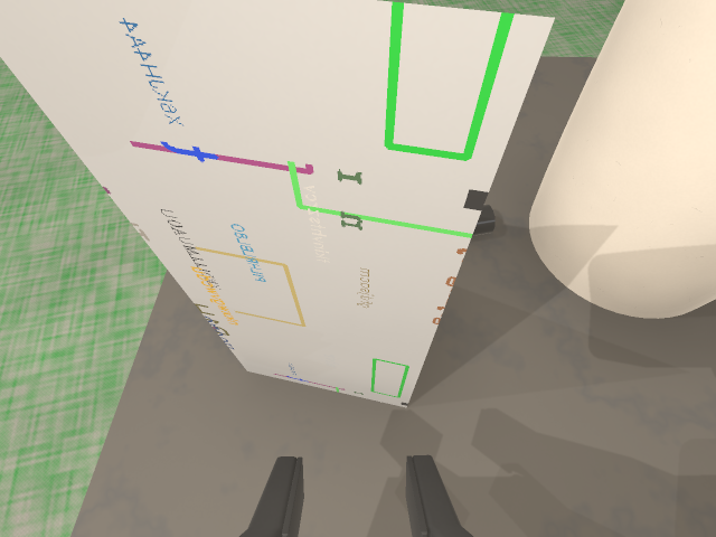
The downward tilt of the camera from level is 58 deg.
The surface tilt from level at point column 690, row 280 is 87 deg.
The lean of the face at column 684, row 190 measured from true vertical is 1 deg.
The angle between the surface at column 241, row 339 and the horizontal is 90 deg.
